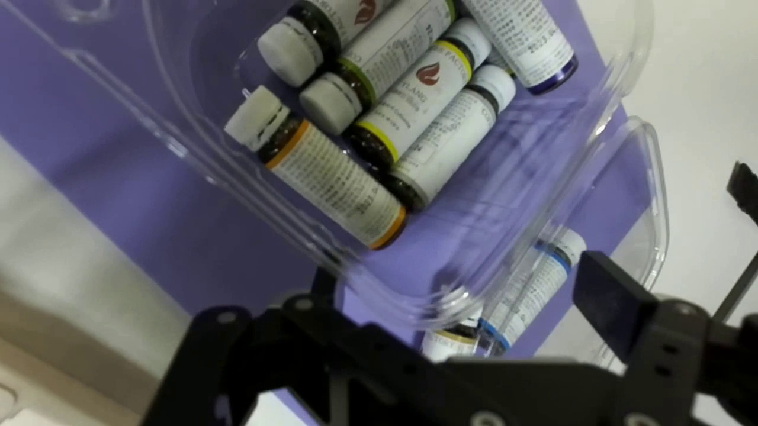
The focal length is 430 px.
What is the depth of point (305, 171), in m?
0.163
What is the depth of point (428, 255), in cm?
21.6
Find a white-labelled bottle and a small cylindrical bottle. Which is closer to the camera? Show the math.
White-labelled bottle: at (435, 155), depth ≈ 18.1 cm
Small cylindrical bottle: at (296, 151), depth ≈ 15.7 cm
Comparison: 15.7 < 18.1
Closer: small cylindrical bottle
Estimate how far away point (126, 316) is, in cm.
16.1
